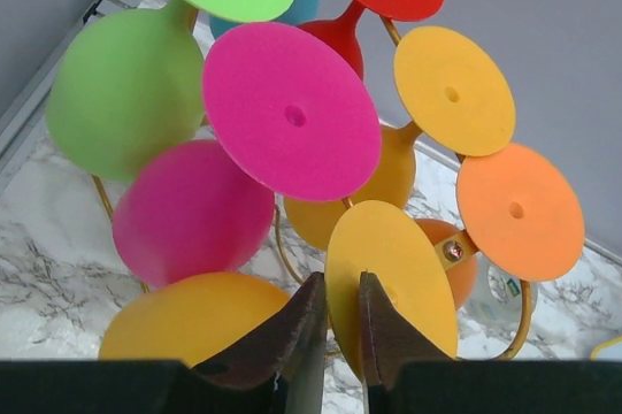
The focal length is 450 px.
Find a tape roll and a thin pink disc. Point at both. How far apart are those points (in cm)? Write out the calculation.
Tape roll: pixel (490, 308), depth ≈ 59.9 cm
Thin pink disc: pixel (290, 110), depth ≈ 17.5 cm
Offset in the image plane ≈ 25.0 cm
Depth offset = 59.9 - 17.5 = 42.4 cm
Total distance = √(offset in the image plane² + depth offset²) = √(25.0² + 42.4²) = 49.2 cm
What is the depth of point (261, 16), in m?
0.20
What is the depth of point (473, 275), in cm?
30.1
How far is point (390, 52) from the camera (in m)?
0.56
